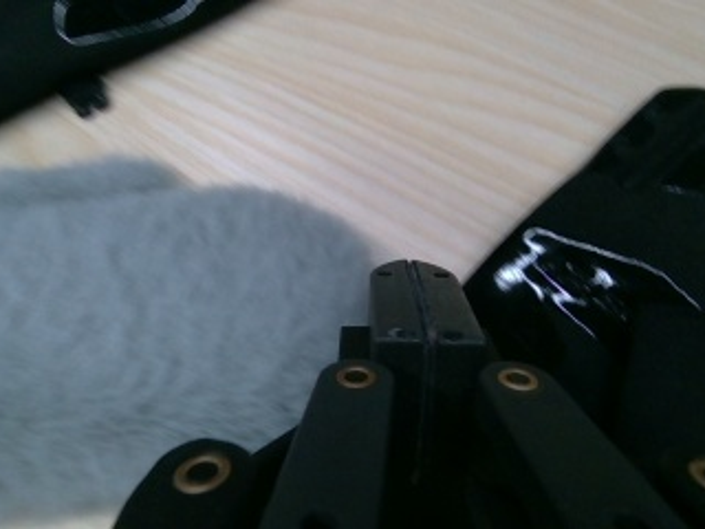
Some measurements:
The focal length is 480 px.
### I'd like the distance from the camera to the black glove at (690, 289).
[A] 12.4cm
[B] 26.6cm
A

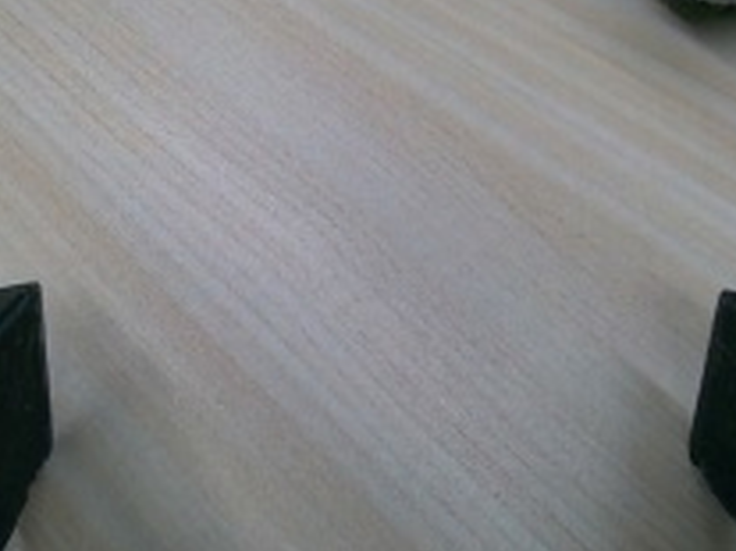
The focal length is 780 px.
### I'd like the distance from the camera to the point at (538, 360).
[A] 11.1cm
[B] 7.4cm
A

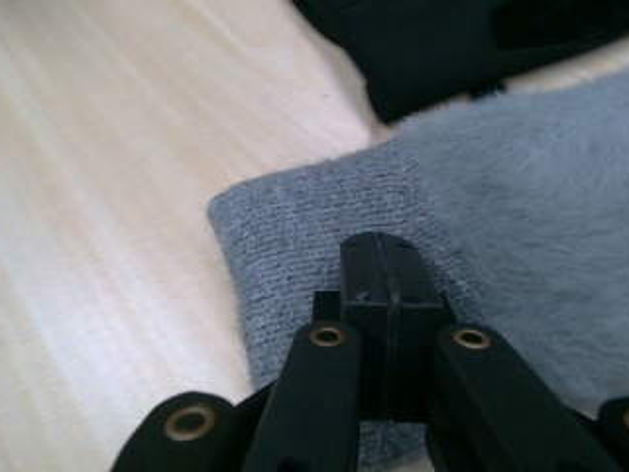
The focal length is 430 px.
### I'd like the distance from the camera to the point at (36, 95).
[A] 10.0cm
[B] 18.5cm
B

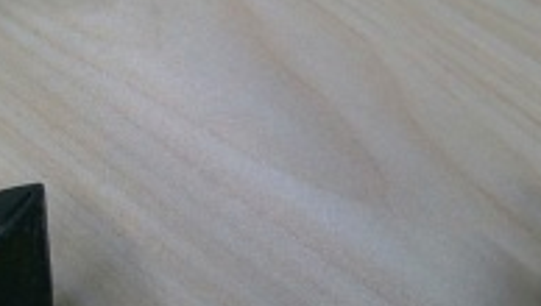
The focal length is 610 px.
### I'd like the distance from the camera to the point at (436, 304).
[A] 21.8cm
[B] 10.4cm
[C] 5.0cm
B

